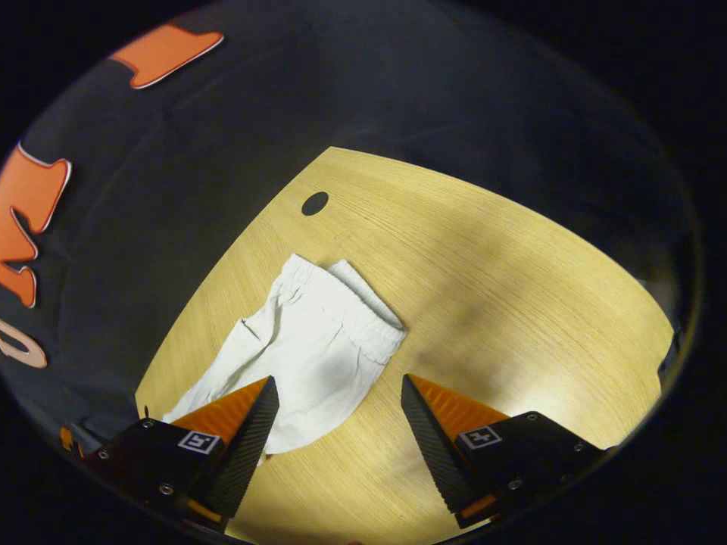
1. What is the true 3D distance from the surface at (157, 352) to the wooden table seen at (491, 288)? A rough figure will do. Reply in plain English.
Going straight from the surface at (157, 352) to the wooden table seen at (491, 288) covers 30 inches.
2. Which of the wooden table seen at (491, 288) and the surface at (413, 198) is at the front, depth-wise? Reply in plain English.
Comparing the wooden table seen at (491, 288) and the surface at (413, 198), the smaller distance from the camera belongs to the wooden table seen at (491, 288).
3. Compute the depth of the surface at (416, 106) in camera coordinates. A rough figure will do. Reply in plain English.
The surface at (416, 106) has a depth from the camera of 17 inches.
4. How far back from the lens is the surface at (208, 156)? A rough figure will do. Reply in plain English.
The surface at (208, 156) sits 13 inches from the camera.
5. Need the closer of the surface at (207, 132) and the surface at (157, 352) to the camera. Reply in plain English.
Comparing the surface at (207, 132) with the surface at (157, 352), the nearer to the camera is the surface at (207, 132).
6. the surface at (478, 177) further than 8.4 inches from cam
Yes.
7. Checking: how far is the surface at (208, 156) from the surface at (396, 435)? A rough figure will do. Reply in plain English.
The straight-line distance between the surface at (208, 156) and the surface at (396, 435) is 21 inches.
